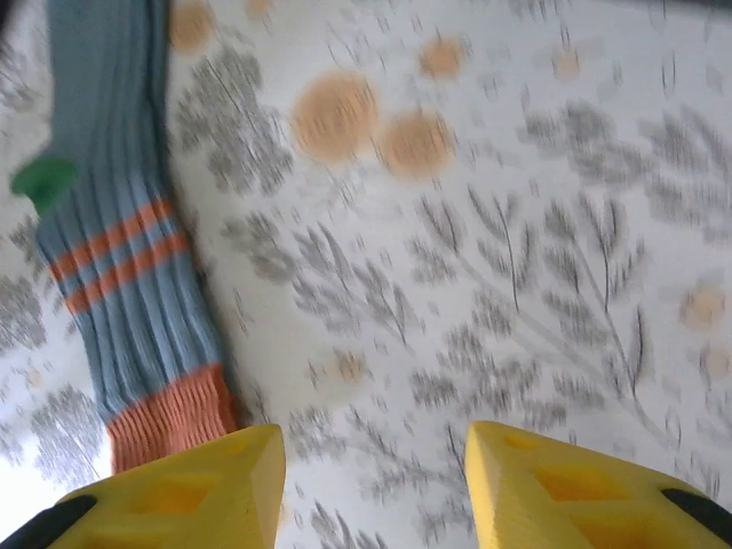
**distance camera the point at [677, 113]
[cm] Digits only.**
15.5

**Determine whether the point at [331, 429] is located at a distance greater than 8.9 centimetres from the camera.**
yes

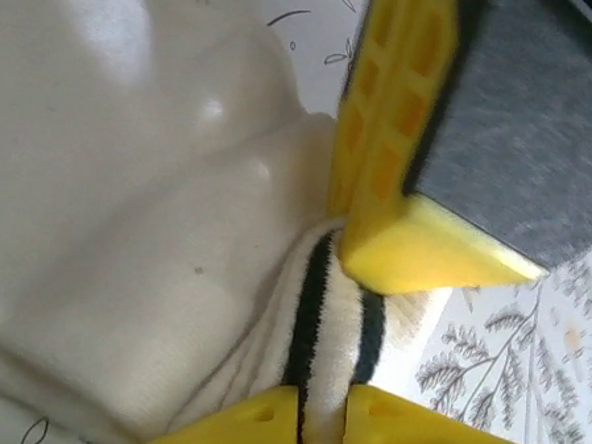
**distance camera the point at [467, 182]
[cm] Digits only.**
8.0

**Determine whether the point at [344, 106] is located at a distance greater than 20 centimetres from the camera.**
no

